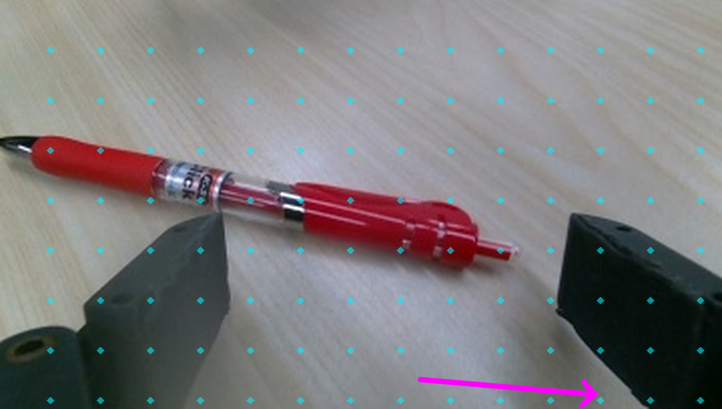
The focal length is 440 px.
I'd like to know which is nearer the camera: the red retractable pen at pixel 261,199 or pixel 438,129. red retractable pen at pixel 261,199
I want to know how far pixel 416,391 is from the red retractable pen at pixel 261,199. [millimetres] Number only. 60
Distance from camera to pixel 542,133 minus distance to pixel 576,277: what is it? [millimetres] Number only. 50
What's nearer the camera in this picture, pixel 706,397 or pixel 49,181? pixel 706,397
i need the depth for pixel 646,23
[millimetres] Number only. 162
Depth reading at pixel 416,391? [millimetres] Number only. 98
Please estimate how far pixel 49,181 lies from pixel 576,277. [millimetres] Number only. 142
